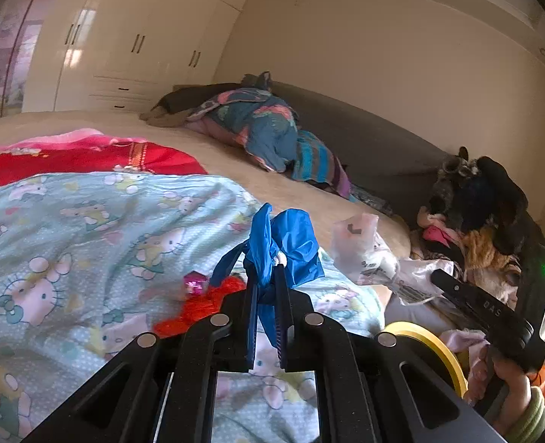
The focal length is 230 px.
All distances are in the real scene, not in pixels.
The distance from point (186, 106) to point (120, 103) is 1.39 metres.
Point (268, 162) and point (201, 222) are 0.73 metres apart.
From the look of it, point (188, 183) is 0.58 metres from the camera.
Ranking point (201, 222) and point (305, 75) by depth, the farther comes out as point (305, 75).
The z-distance from the camera to point (120, 103) is 1.96 metres.
The depth of point (186, 106) is 1.35 metres.
The camera sees point (153, 89) at a depth of 2.17 metres.
Along the camera's viewing axis, point (268, 162) is 1.11 metres out.
